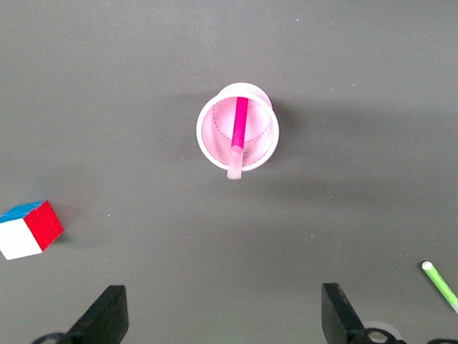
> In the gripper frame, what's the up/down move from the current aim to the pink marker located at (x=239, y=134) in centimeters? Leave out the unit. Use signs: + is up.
9.5
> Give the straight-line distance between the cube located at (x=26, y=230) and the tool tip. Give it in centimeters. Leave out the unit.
43.9
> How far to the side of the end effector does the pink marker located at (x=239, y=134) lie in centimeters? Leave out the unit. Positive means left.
-0.1
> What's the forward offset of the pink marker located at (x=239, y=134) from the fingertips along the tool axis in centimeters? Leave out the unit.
24.1
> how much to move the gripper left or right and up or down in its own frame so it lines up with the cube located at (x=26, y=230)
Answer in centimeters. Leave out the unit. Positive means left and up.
(30.9, -3.7)
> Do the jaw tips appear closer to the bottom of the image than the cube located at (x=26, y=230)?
yes
